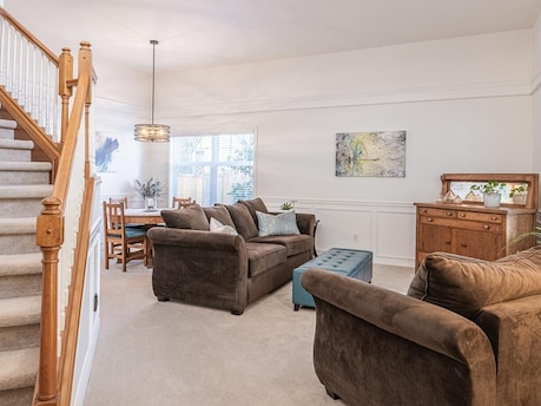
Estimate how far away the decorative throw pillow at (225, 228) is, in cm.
410.9
